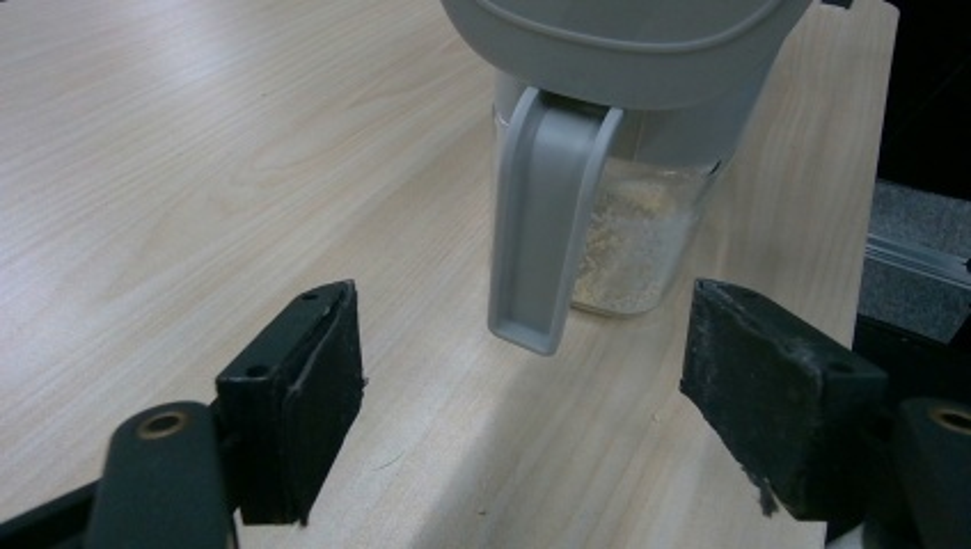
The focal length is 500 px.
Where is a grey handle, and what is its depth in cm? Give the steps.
Position in the image: (562, 129)
Edge pixels: (498, 209), (584, 232)
Apparent size = √((584 − 498)² + (232 − 209)²) = 89 px
True size ≈ 2.1 cm
Depth = focal length × true size ÷ apparent size = 500 × 2.1 ÷ 89 = 11.8 cm
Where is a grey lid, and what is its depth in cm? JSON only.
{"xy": [633, 53], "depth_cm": 9.5}
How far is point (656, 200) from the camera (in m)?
0.141
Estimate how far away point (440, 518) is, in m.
0.137
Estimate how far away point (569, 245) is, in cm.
12.1
